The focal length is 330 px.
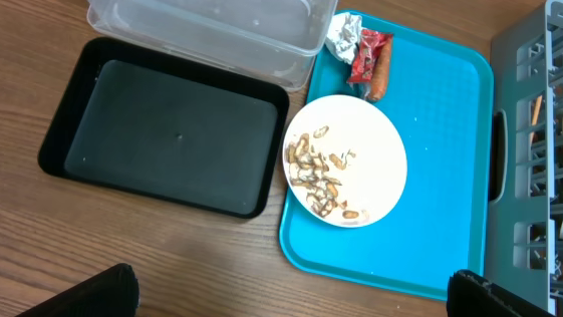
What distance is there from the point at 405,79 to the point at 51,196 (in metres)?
0.53

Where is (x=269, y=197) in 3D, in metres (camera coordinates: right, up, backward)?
(-0.016, -0.053, -0.446)

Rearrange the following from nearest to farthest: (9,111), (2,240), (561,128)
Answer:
(2,240) < (9,111) < (561,128)

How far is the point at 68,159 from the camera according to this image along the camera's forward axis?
1.380ft

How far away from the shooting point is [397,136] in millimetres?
475

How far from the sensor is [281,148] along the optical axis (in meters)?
0.47

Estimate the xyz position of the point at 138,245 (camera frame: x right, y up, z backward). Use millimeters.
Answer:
(-177, -108, -408)

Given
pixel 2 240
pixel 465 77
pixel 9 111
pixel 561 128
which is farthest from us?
pixel 465 77

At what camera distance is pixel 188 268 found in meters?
0.41

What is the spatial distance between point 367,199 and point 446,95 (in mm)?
234

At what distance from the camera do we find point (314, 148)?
0.45 m

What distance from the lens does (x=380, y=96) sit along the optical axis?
0.49 meters

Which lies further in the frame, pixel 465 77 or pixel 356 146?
pixel 465 77

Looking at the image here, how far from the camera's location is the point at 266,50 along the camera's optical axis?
16.24 inches

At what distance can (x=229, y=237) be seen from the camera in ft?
1.40

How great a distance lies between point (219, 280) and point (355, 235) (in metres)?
0.19

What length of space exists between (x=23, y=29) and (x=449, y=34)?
2.144ft

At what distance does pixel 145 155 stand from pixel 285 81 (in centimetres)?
22.2

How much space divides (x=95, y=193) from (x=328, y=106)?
1.067ft

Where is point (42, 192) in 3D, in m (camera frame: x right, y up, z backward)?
(-0.292, -0.041, -0.406)

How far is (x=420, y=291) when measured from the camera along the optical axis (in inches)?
17.40

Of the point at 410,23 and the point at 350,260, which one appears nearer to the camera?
the point at 350,260
